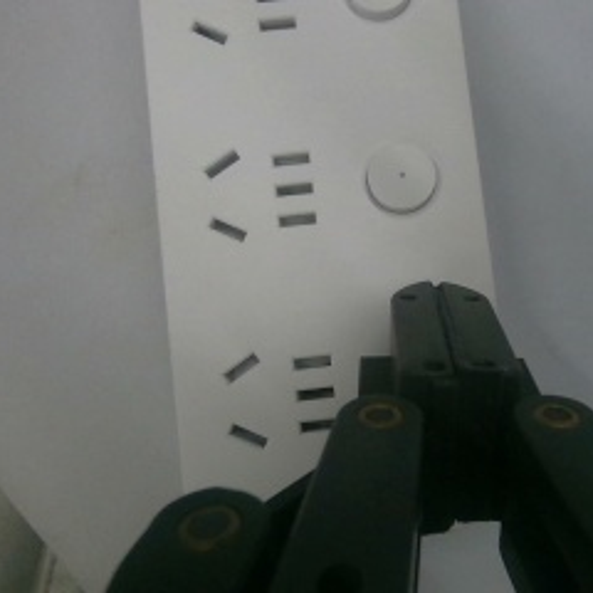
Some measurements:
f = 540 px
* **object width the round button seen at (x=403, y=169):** 1.4 centimeters.
